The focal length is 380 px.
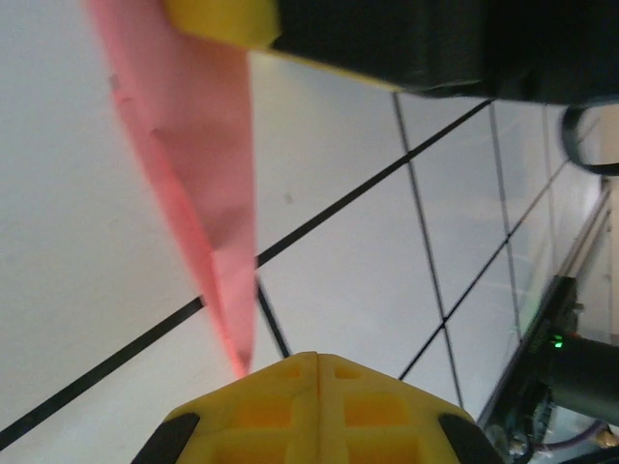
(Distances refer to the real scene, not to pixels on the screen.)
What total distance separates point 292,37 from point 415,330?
0.533 ft

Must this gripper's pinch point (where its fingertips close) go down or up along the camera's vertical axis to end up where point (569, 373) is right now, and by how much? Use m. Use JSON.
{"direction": "down", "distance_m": 0.079}

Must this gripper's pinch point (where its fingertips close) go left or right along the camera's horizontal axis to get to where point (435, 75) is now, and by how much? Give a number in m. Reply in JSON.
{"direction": "right", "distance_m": 0.026}

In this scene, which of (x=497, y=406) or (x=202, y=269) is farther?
(x=497, y=406)

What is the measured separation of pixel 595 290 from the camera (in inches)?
19.90

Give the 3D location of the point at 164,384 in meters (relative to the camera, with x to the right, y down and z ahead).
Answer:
(-0.041, 0.043, 0.109)

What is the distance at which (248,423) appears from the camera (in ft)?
0.242

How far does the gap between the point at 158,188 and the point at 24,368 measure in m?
0.052

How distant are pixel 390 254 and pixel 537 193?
0.208 metres

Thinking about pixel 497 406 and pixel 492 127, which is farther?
pixel 497 406

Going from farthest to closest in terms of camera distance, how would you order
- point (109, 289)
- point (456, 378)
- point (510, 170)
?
1. point (510, 170)
2. point (456, 378)
3. point (109, 289)

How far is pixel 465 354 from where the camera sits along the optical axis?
0.244m

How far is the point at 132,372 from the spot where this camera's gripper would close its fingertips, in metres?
0.050

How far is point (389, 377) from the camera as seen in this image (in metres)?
0.078

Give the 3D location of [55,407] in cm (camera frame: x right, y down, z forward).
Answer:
(-6.0, 4.1, 9.1)

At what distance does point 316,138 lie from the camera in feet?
0.463

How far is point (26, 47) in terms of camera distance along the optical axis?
81mm

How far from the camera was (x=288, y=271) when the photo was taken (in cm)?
13.7

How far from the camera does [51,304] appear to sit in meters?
0.088

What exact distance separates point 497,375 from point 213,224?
267 mm

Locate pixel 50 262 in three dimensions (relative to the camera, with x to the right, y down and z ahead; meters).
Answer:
(-0.059, 0.007, 0.088)

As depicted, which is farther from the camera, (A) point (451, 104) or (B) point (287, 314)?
(A) point (451, 104)

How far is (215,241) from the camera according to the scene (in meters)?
0.115

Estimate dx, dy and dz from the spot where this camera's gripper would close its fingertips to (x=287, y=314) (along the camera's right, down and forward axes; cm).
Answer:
(-0.9, -0.5, 4.5)

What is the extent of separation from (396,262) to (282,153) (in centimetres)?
8.3

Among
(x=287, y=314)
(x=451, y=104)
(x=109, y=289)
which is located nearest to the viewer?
(x=109, y=289)

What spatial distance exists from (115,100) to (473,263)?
21.8 centimetres
